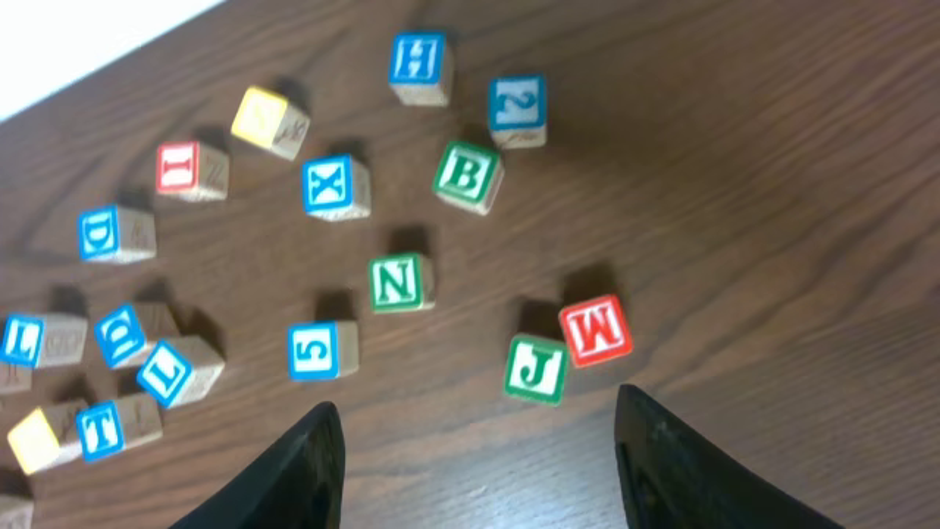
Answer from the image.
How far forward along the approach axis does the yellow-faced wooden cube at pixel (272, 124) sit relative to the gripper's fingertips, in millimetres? The yellow-faced wooden cube at pixel (272, 124): 224 millimetres.
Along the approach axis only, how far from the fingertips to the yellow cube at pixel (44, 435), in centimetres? Roughly 15.2 centimetres.
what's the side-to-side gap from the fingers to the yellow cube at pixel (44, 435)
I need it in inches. 10.5 inches to the left, roughly.
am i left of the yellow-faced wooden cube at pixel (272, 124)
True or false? False.
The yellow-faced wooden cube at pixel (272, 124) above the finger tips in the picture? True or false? True.
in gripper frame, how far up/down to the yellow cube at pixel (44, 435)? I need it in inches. The gripper's vertical error to the yellow cube at pixel (44, 435), expressed in its own frame, is 6.0 inches down.
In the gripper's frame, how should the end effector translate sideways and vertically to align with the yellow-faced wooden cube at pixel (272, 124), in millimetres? It's 119 millimetres to the left and 28 millimetres up.
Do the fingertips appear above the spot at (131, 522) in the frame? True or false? True.
